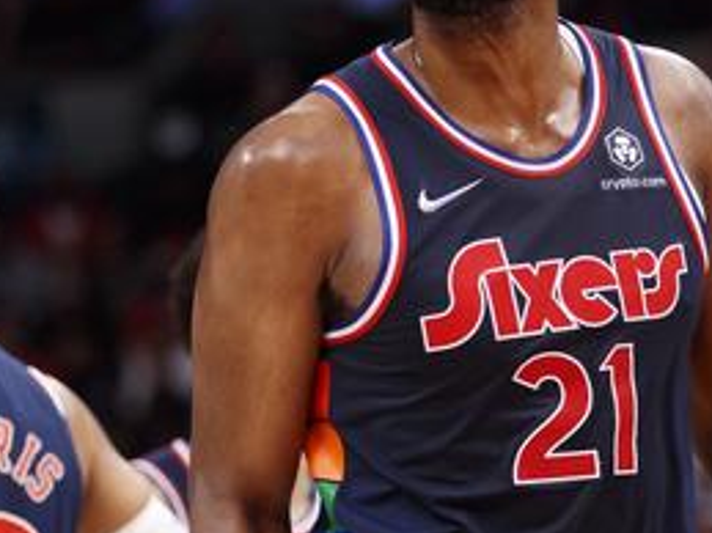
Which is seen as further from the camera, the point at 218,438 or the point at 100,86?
the point at 100,86

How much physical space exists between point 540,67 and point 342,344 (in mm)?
585

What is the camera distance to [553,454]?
710 centimetres

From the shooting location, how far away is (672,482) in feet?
24.1

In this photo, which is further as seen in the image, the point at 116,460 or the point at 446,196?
the point at 116,460

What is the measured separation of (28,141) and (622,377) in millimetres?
28989

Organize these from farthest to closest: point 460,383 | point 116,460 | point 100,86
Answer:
point 100,86, point 116,460, point 460,383

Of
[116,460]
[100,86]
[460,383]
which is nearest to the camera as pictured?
[460,383]

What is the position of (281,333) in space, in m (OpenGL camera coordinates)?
(-0.09, -0.08, -7.04)

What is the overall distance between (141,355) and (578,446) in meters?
21.7

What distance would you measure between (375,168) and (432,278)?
185 millimetres

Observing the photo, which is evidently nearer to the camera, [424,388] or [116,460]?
[424,388]

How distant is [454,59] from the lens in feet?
24.4

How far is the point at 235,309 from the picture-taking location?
23.1 ft

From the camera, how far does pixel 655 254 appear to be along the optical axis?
7299 mm

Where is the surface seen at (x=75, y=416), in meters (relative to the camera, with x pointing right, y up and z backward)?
(-0.49, -0.26, -9.69)

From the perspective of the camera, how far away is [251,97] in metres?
34.3

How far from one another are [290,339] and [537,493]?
0.37 metres

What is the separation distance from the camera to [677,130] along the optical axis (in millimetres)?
7637

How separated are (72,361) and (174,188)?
12.3 ft

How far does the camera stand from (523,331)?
7.06m

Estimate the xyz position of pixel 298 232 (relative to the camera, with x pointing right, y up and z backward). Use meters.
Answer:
(-0.07, 0.04, -7.01)

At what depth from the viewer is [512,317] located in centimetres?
705
